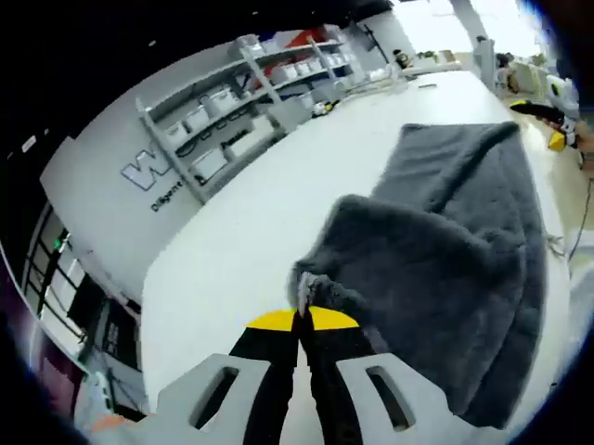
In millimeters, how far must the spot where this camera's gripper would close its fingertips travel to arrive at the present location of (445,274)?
133

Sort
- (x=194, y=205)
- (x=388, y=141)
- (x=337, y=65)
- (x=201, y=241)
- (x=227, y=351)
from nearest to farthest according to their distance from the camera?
(x=227, y=351) < (x=388, y=141) < (x=201, y=241) < (x=194, y=205) < (x=337, y=65)

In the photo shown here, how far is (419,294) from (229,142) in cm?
300.4

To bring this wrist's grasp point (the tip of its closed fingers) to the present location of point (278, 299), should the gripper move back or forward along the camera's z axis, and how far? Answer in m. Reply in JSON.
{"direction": "forward", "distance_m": 0.121}

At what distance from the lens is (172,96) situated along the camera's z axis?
1.501 meters

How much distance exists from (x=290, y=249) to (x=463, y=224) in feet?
0.827

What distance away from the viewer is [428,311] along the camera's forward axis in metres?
0.129

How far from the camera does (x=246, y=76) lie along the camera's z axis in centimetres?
253.7

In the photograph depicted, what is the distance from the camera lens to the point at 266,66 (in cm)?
274.8

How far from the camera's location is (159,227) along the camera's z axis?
2082 millimetres

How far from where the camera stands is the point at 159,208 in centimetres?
206.9

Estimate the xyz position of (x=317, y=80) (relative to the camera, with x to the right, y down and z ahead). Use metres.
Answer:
(0.362, -3.133, 3.506)

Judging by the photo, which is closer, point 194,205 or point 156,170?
point 156,170

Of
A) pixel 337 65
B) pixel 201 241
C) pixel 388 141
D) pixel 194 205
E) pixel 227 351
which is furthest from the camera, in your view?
pixel 337 65

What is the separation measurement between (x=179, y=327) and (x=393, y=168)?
520mm

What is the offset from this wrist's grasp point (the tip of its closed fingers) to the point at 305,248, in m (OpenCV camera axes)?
(0.009, -0.011, 0.171)

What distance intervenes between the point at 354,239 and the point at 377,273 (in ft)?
0.160

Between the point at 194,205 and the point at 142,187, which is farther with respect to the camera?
the point at 194,205

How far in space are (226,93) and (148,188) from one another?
1.555 metres

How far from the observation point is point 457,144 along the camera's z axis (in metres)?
0.269

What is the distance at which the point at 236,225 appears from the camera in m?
0.505

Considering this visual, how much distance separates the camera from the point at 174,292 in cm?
42.5

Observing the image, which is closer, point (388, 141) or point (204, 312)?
point (204, 312)

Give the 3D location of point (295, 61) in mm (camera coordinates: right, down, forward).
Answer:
(-123, -3393, 3131)

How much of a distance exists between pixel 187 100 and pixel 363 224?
3.038 m

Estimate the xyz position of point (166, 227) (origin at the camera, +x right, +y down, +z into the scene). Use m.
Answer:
(-1.777, 0.068, 2.159)

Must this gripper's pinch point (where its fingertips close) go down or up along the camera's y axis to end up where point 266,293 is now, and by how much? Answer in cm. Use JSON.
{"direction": "down", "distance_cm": 5.1}
